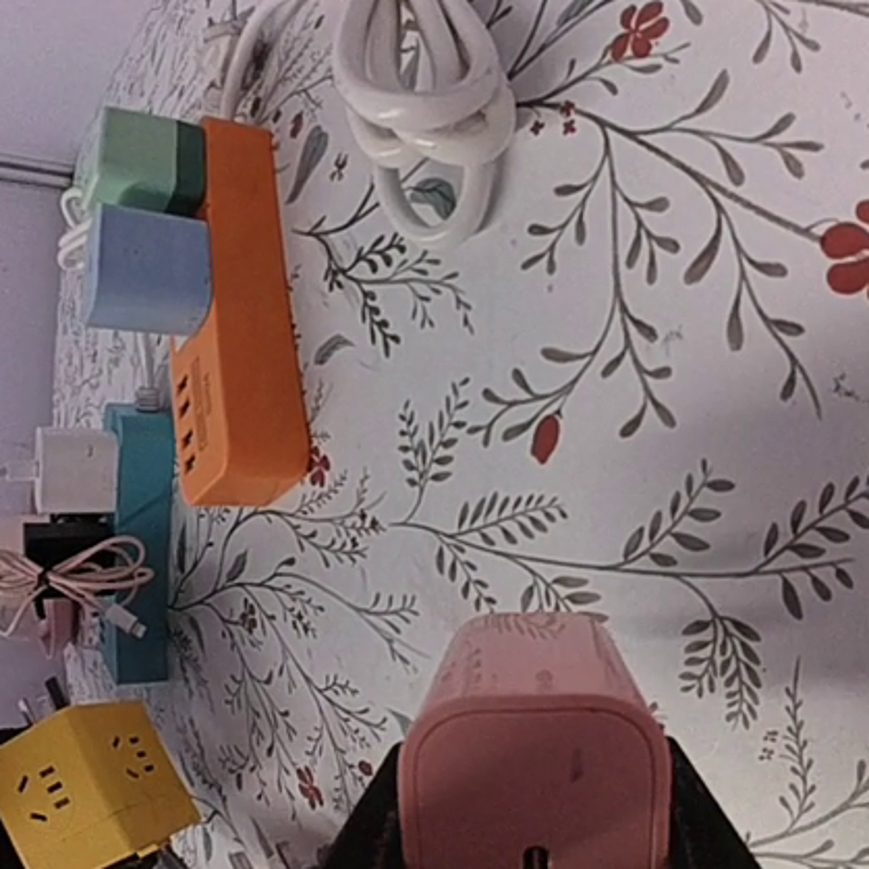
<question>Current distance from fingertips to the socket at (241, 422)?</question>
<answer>159 millimetres away.</answer>
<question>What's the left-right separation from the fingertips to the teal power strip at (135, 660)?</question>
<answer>Best guess: 219 millimetres to the left.</answer>
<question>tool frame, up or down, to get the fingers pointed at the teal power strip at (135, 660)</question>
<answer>It's down in the gripper's frame.</answer>
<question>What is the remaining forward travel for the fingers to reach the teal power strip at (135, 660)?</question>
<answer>Estimated 184 millimetres.</answer>
